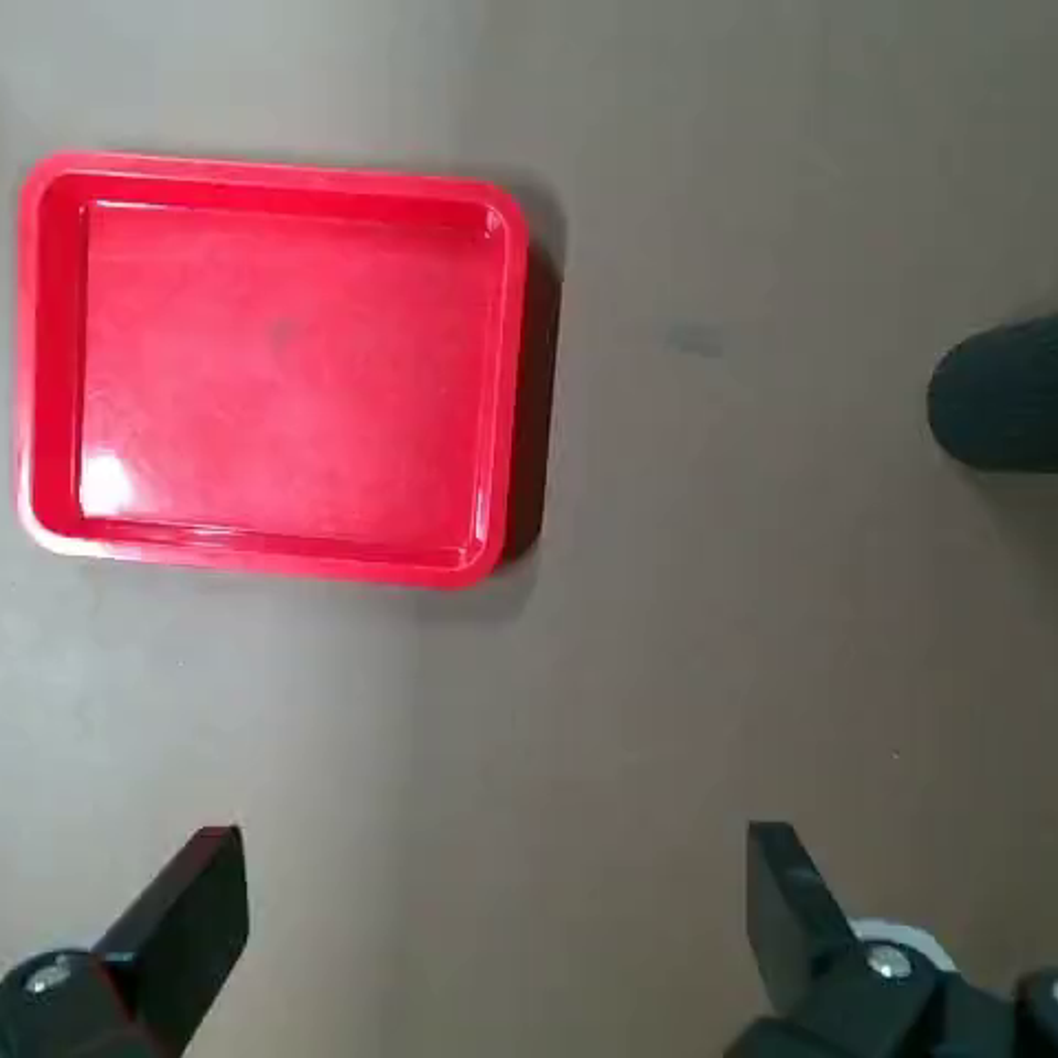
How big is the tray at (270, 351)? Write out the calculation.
Real span ~ 32.8 cm
Edge pixels: (19, 348), (513, 388)
Span in pixels = sqrt((513 - 19)**2 + (388 - 348)**2) = 496 px
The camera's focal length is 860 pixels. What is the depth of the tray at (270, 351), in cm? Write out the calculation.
Depth = focal length * real span / span in pixels = 860 * 32.8 / 496 = 56.9 cm
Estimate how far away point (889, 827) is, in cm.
60.7
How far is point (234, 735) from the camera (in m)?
0.613
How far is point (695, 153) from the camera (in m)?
0.565
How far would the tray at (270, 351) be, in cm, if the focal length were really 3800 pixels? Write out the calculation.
Depth = focal length * real span / span in pixels = 3800 * 32.8 / 496 = 251.3 cm
